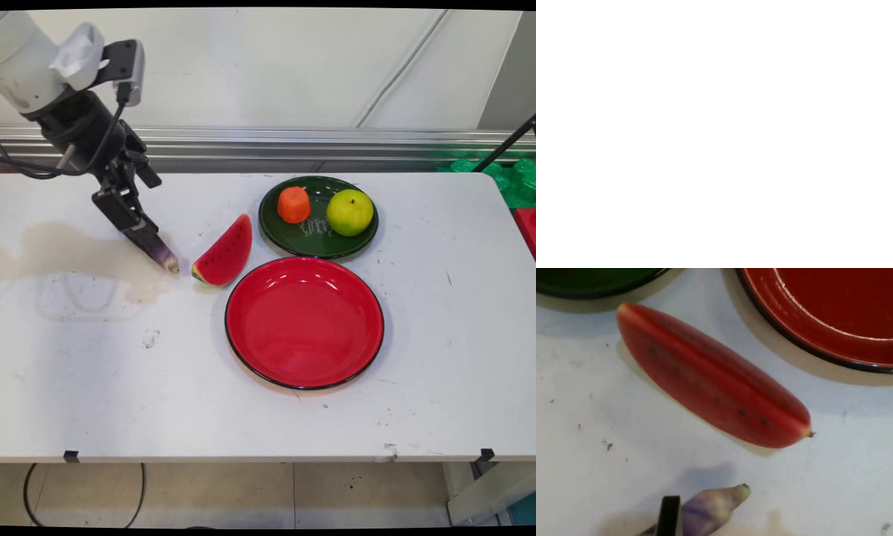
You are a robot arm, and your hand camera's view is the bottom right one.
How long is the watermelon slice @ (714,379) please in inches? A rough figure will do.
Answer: 6 inches
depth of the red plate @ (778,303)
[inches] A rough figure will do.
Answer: 15 inches
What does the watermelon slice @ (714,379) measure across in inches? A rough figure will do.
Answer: 2 inches
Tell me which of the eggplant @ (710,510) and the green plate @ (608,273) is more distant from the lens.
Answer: the green plate
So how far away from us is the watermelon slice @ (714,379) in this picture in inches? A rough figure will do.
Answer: 13 inches
